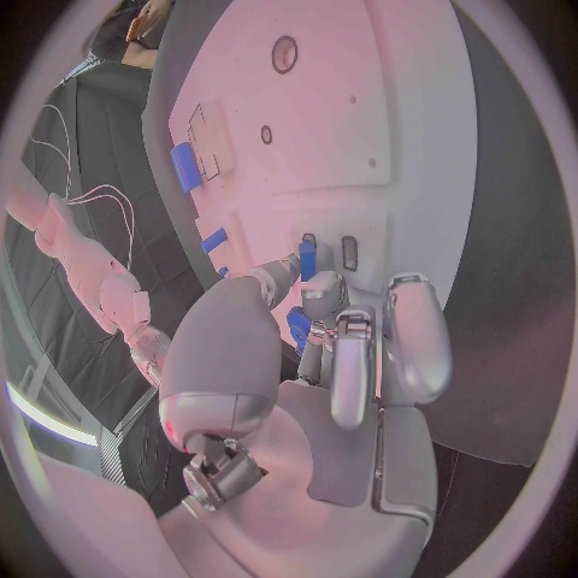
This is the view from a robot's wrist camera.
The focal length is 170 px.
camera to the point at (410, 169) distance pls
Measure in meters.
Close to 0.068 m.

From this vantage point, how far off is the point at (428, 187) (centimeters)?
6.7 cm from the camera.

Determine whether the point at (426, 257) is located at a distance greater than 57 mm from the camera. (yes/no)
yes

